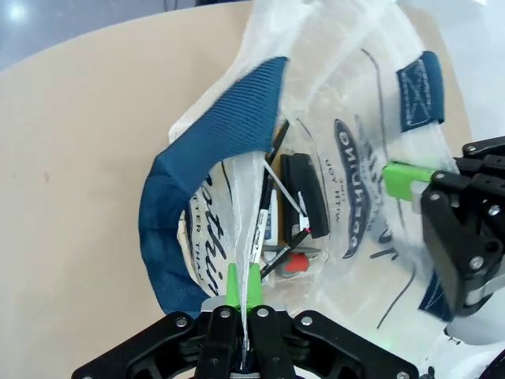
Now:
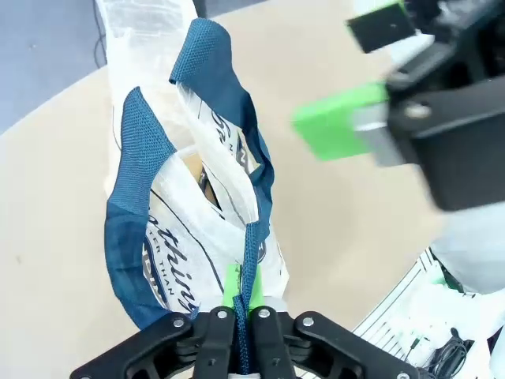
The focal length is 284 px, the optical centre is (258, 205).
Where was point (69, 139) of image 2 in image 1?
[141, 64]
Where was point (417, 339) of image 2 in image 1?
hidden
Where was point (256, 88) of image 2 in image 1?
[340, 82]
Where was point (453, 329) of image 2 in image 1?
[430, 367]
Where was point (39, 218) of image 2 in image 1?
[84, 136]
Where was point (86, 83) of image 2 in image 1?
[176, 15]
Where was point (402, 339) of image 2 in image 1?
hidden
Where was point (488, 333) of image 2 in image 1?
out of view
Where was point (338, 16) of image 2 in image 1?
[427, 42]
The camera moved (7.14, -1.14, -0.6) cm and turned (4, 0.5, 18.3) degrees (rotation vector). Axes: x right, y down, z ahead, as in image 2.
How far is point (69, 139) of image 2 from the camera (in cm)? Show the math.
Same point in image 1: (141, 64)
Lens distortion: too large to triangulate
Estimated depth ≈ 36.4 cm
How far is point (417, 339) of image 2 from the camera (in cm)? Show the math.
Same point in image 1: hidden, so can't triangulate
Estimated depth ≈ 67.5 cm
